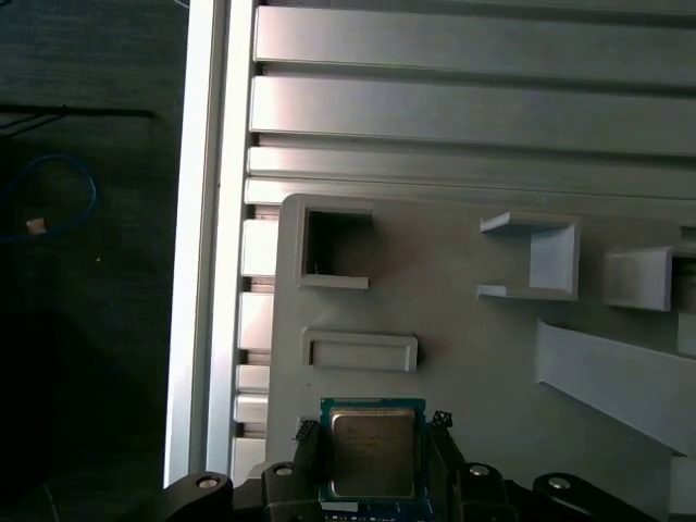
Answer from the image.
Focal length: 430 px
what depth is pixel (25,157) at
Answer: 110.0 cm
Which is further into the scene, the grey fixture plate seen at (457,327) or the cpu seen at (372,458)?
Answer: the grey fixture plate
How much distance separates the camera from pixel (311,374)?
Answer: 22.9 cm
